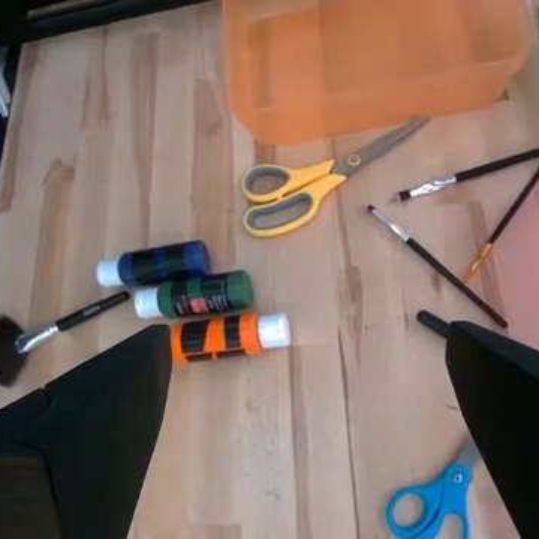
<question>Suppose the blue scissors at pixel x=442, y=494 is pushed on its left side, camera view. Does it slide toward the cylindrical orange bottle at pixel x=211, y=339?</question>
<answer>no</answer>
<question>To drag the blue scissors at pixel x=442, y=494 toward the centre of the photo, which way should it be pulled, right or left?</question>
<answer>left</answer>
